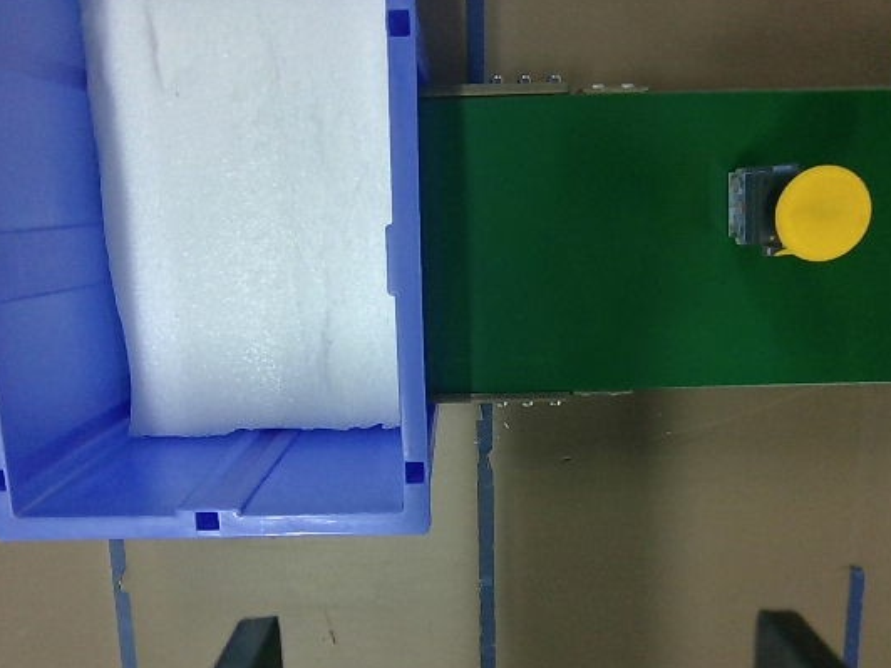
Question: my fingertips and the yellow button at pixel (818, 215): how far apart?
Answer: The yellow button at pixel (818, 215) is 0.253 metres away.

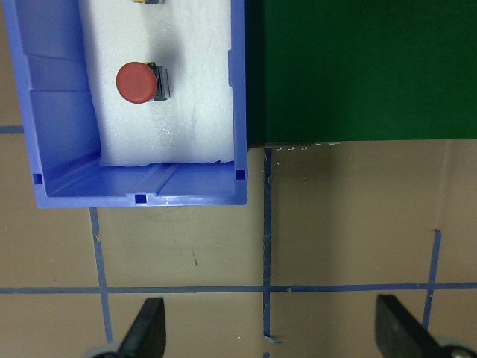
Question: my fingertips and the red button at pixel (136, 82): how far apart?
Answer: The red button at pixel (136, 82) is 0.249 metres away.

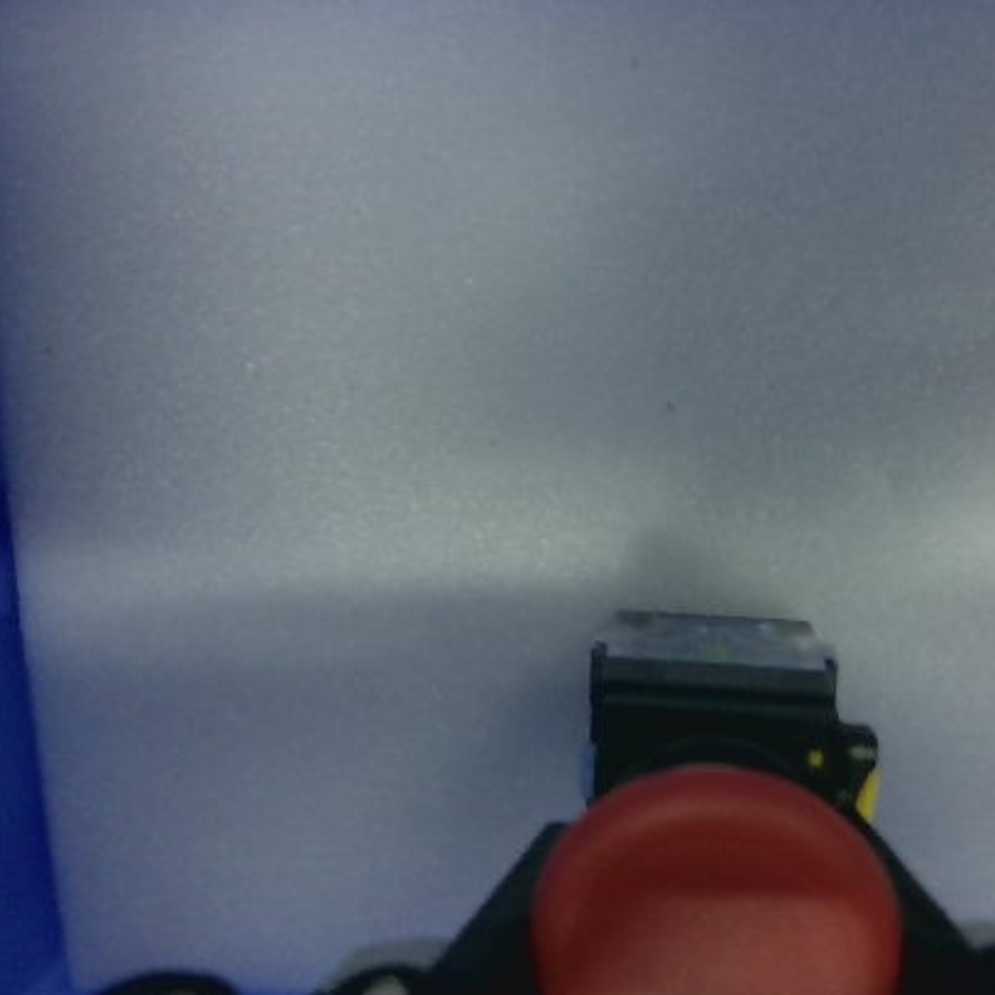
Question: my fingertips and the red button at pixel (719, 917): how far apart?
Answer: The red button at pixel (719, 917) is 0.039 metres away.

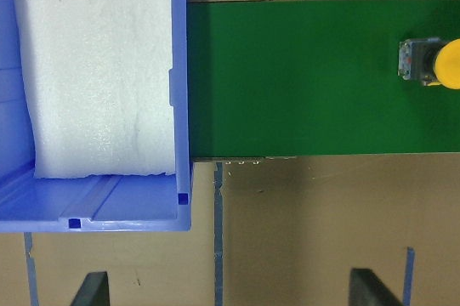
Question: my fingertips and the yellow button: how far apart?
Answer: The yellow button is 0.263 metres away.

